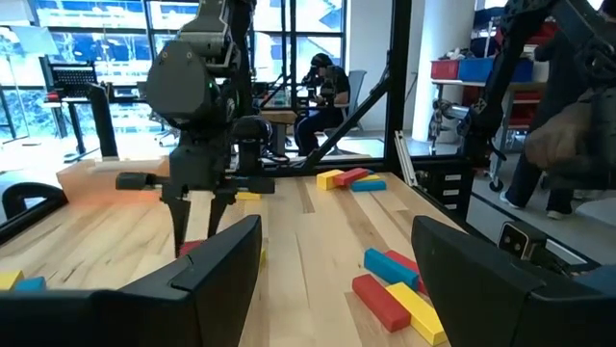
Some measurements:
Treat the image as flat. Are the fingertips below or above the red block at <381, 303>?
above

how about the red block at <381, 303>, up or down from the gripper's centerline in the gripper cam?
down

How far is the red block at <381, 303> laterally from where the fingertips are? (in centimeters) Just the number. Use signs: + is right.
+6.4

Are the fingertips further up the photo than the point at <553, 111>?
no

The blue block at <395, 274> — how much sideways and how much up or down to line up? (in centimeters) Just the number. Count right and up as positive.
[+8.9, -17.9]

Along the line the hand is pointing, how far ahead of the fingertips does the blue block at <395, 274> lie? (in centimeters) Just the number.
21.2

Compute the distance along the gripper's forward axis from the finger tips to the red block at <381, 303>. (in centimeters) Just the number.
16.4

